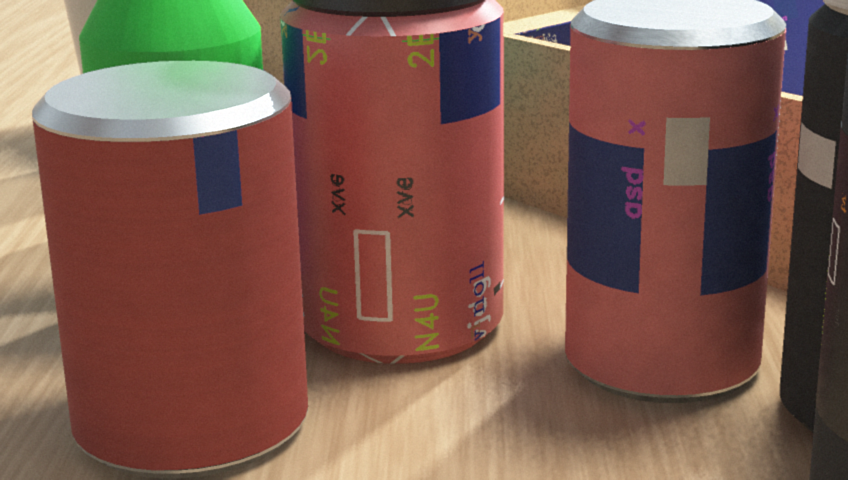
**Question:** please estimate depth for the spot at pixel (x=82, y=57)
Report lengths in centimeters.
**Answer:** That's 48.0 cm.

**Question:** When you look at this picture and think about how far things are from the camera, which would you say is nearer, the can at (x=671, y=193) or the spot at pixel (x=568, y=38)?
**Answer:** The can at (x=671, y=193) sits closer.

**Question:** What is the direct line distance between the spot at pixel (x=641, y=38) and the can at (x=671, y=193) in centimeters?
**Answer:** Straight line: 4.8 cm.

**Question:** From the camera, how far is the spot at pixel (x=569, y=13) in centimeters?
**Answer:** About 100.3 cm from the camera.

